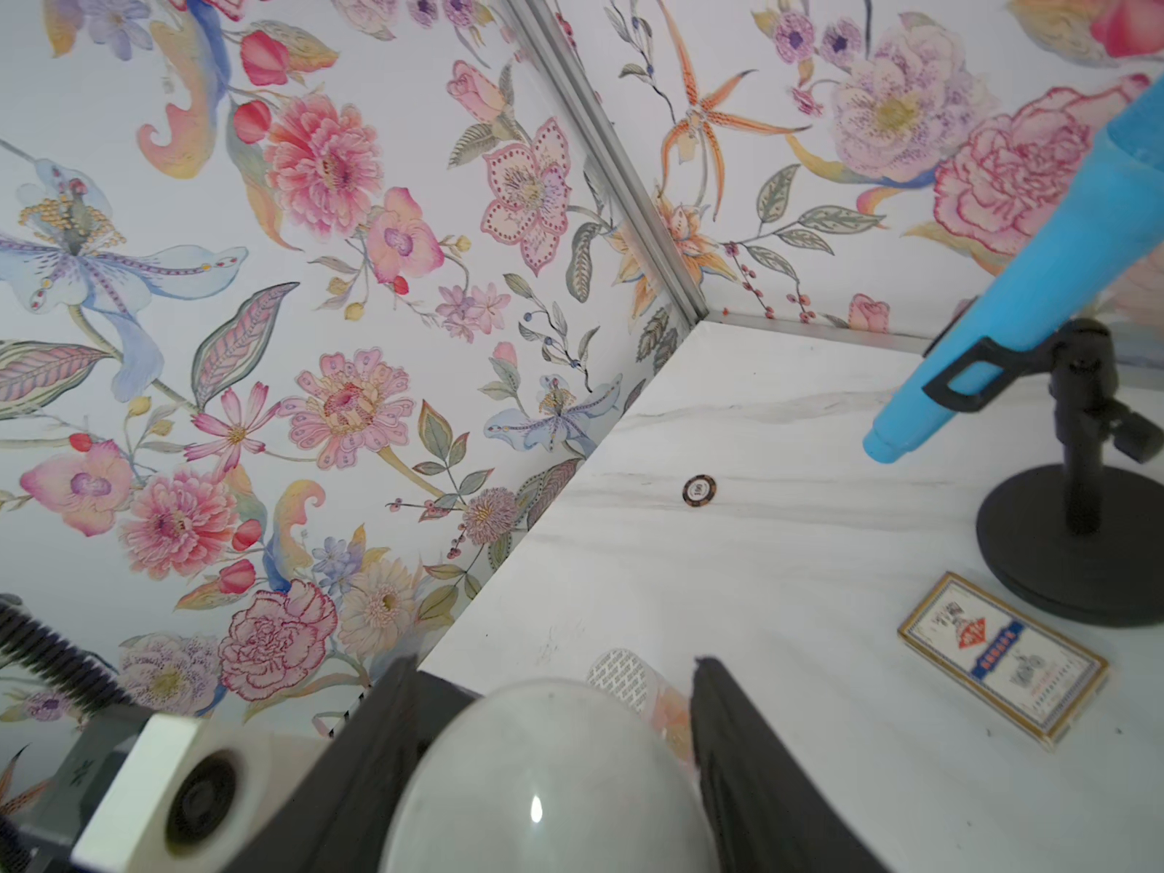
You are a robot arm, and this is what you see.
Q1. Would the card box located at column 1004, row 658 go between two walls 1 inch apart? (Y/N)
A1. N

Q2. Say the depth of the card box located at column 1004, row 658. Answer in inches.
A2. 12.5 inches, roughly.

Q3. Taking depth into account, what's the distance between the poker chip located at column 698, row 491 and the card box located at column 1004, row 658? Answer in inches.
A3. Best guess: 11.6 inches.

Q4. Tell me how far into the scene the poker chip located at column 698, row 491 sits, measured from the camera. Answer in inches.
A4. Maybe 22.7 inches.

